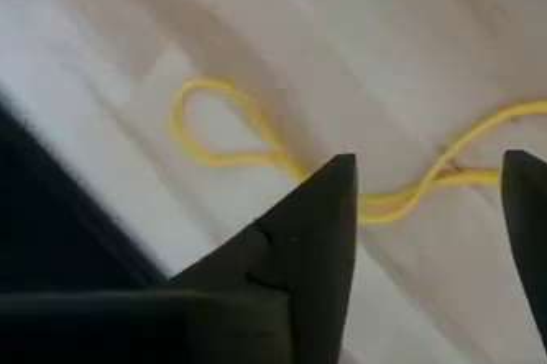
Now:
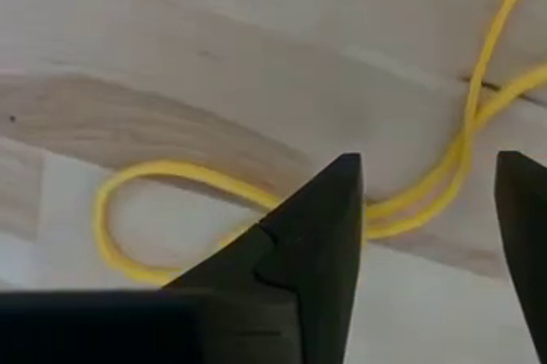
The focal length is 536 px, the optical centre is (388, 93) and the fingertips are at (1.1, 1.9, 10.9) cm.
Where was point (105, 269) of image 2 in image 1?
[168, 134]
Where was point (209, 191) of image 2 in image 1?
[244, 119]
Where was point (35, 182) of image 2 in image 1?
[156, 55]
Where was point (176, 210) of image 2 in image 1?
[222, 119]
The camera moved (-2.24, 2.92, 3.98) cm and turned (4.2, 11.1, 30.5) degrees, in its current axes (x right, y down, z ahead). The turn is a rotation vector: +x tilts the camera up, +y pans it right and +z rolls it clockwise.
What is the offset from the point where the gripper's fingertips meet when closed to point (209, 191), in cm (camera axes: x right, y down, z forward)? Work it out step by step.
Same point in image 1: (244, 119)
Lens distortion: small
With the camera's turn undone = (244, 119) rotated by (-4.2, -11.1, -30.5) degrees = (175, 264)
Parallax in y = 264 - 191 = 73 px
Pixels from centre = 264 - 93 = 171 px
Depth = (focal length × move down - pixels from centre × move ahead) / parallax = (536 × 2.92 - 171 × 3.98) / 73 = (1565.12 - 680.58) / 73 = 884.54 / 73 = 12.1 cm
Right of the camera = (x - centre x) × depth / focal length = (209 - 388) × 12.1 / 536 = -4.0 cm
Down from the camera = (y - centre y) × depth / focal length = (191 - 93) × 12.1 / 536 = 2.2 cm
Offset = (right, down, depth) - fingertips = (-4.0, 2.2, 12.1) - (1.1, 1.9, 10.9) = (-5.1, 0.3, 1.2) cm
Between the fingers? no
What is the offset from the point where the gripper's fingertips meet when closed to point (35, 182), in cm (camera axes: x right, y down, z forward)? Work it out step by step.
Same point in image 1: (156, 55)
Lens distortion: small
With the camera's turn undone = (156, 55) rotated by (-4.2, -11.1, -30.5) degrees = (48, 257)
Parallax in y = 257 - 182 = 75 px
Pixels from centre = 257 - 93 = 164 px
Depth = (focal length × move down - pixels from centre × move ahead) / parallax = (536 × 2.92 - 164 × 3.98) / 75 = (1565.12 - 652.72) / 75 = 912.4 / 75 = 12.2 cm
Right of the camera = (x - centre x) × depth / focal length = (35 - 388) × 12.2 / 536 = -8.0 cm
Down from the camera = (y - centre y) × depth / focal length = (182 - 93) × 12.2 / 536 = 2.0 cm
Offset = (right, down, depth) - fingertips = (-8.0, 2.0, 12.2) - (1.1, 1.9, 10.9) = (-9.1, 0.1, 1.3) cm
Between the fingers? no
